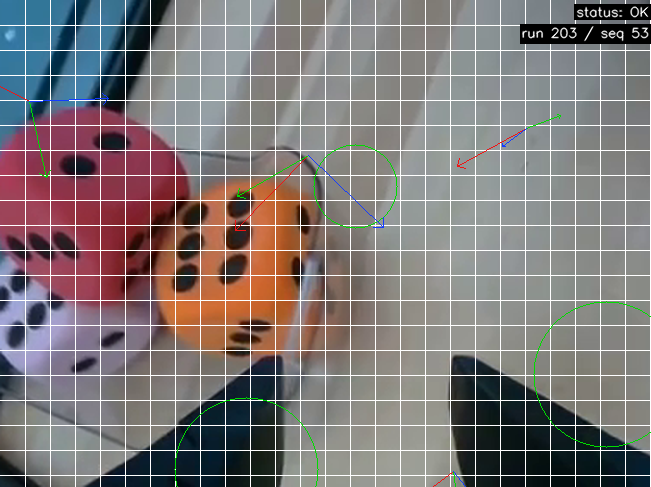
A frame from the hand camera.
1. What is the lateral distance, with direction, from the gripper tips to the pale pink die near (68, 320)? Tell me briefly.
16.3 cm left, more or less.
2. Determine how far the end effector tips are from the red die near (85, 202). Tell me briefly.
About 23.3 cm straight-line.
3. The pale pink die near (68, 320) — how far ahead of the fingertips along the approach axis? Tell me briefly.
Around 22.3 cm to go.
